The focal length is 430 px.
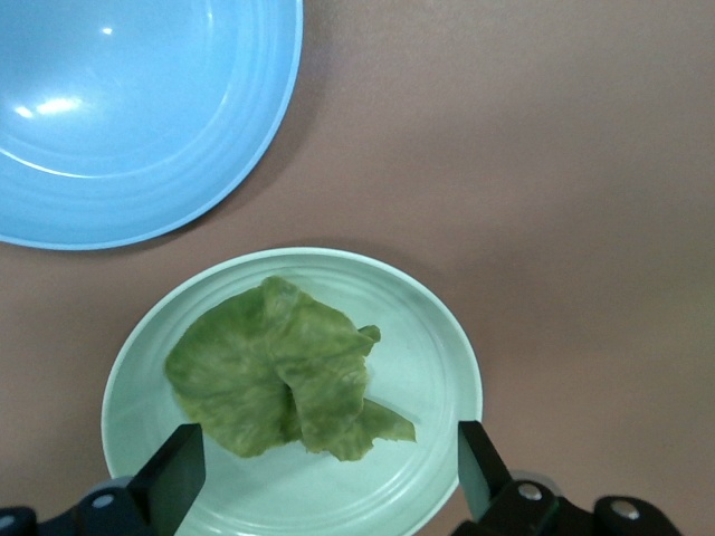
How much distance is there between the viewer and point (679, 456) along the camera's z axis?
30.7 cm

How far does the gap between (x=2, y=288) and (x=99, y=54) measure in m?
0.124

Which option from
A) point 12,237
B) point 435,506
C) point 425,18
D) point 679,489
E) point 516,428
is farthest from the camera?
point 679,489

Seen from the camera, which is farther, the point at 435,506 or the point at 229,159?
the point at 435,506

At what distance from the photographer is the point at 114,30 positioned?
18.8 centimetres

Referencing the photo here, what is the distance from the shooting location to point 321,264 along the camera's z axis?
0.716 ft

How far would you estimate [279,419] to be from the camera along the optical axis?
236 millimetres

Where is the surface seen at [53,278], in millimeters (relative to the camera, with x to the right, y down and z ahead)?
(-154, 4, 215)

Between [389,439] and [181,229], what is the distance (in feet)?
0.534

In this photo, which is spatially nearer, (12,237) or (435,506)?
(12,237)

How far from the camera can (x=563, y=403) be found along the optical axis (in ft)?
0.922

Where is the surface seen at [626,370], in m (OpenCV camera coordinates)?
(0.176, 0.066, 0.283)

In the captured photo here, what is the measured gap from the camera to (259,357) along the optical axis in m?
0.211

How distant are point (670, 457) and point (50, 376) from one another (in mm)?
402

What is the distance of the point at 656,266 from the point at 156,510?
0.291 m

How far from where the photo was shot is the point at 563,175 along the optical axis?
24.3 centimetres

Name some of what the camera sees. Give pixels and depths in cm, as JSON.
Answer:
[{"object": "mint plate", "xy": [435, 335], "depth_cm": 24.1}, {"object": "lettuce", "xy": [279, 374], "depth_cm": 22.1}]

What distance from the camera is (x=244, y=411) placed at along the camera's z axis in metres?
0.228
